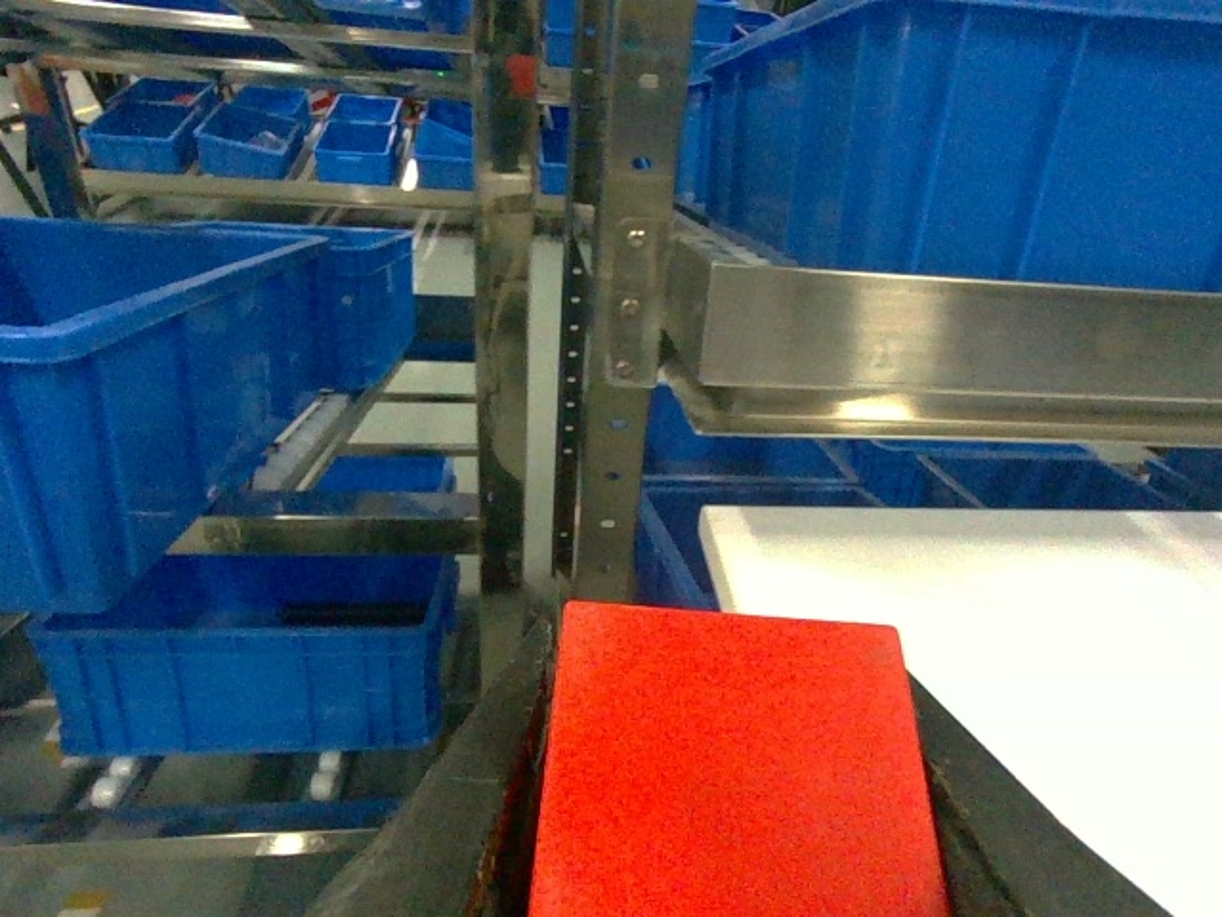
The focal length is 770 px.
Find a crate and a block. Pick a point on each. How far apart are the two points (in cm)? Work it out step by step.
Crate: pixel (134, 384), depth ≈ 45.1 cm
Block: pixel (737, 767), depth ≈ 6.9 cm
Difference in the image plane ≈ 31.3 cm
Depth difference = 45.1 − 6.9 = 38.2 cm
Distance = √(difference in the image plane² + depth difference²) = √(31.3² + 38.2²) = 49.4 cm
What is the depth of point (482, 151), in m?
0.48
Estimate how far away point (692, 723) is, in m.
0.07
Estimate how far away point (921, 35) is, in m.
0.39
